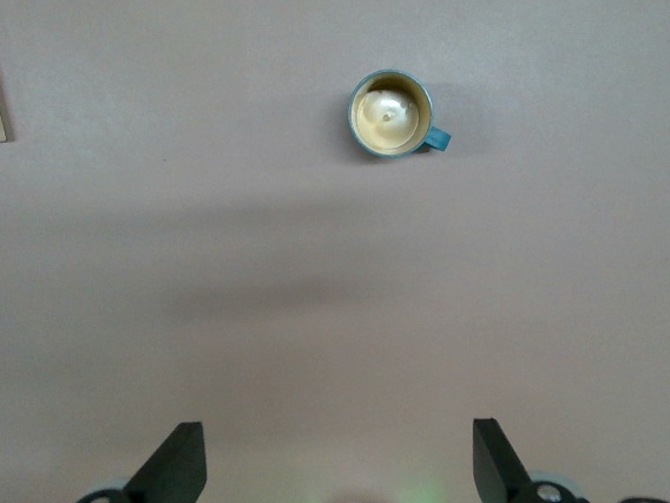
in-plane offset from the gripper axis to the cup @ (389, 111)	4 cm right, 19 cm up.
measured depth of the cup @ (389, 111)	53 cm.
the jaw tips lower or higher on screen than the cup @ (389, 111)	Lower.
